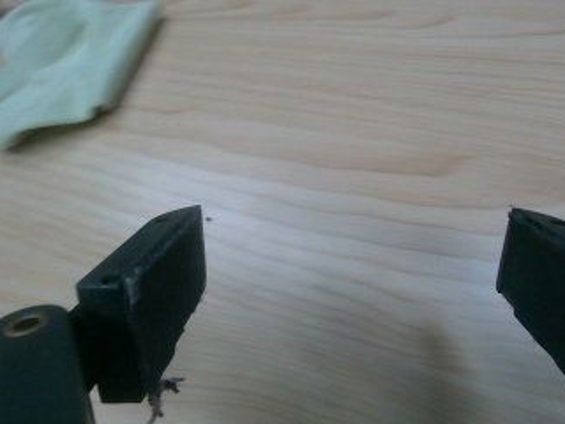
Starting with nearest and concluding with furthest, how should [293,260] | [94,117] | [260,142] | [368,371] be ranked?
[368,371]
[293,260]
[260,142]
[94,117]

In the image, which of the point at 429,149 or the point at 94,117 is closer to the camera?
the point at 429,149

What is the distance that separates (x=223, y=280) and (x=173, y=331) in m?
0.060

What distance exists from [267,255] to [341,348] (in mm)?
43

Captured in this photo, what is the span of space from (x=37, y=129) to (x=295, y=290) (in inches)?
6.27

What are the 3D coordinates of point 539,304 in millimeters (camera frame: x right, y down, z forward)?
(55, 20, 78)

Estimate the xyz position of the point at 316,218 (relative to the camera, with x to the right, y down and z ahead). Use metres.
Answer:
(0.014, 0.002, 0.149)

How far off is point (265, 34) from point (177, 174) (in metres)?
0.102

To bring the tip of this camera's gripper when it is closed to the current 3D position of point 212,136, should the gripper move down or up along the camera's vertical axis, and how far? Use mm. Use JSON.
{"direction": "up", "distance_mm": 41}

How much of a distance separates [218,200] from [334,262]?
0.183 ft

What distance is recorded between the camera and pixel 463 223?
13.8cm

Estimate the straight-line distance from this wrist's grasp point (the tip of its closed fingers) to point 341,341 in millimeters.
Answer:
38

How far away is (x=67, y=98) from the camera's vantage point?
0.658ft

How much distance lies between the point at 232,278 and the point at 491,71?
15.5 cm

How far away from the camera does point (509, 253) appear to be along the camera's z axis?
0.288 feet

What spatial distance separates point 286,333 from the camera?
128 mm

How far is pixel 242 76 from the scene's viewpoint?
7.90 inches

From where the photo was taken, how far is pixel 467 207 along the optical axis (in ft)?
0.464

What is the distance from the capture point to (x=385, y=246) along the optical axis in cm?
13.9

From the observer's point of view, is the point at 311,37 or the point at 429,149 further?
the point at 311,37

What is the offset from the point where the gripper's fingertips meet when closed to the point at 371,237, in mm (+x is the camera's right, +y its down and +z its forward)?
(15, 3, 30)

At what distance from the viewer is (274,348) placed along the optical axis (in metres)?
0.126

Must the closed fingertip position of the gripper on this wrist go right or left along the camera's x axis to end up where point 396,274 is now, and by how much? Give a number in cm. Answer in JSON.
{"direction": "right", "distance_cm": 2.2}

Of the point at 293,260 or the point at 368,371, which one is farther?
the point at 293,260

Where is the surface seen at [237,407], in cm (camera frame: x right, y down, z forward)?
(-1.4, 6.0, 11.9)

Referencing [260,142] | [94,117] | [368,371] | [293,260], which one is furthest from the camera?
[94,117]

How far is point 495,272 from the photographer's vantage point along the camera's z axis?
5.00 inches
